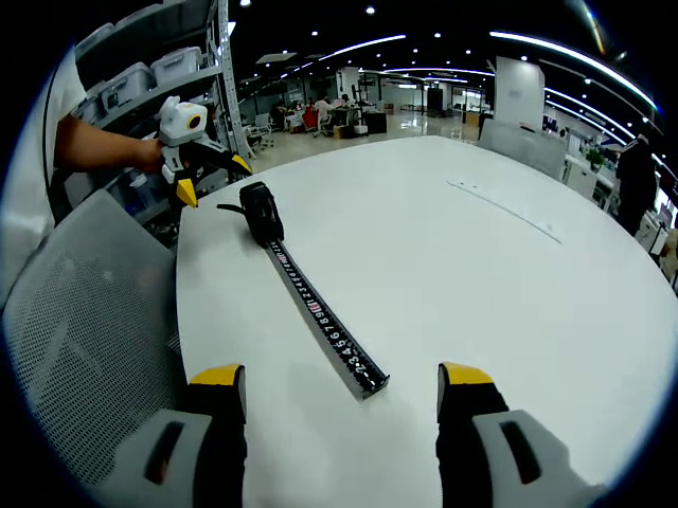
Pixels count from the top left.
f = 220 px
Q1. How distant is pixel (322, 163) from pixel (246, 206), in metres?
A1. 0.39 m or so.

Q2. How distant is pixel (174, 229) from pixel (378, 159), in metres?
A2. 1.43 m or so.

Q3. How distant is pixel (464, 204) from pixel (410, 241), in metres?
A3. 0.18 m or so.

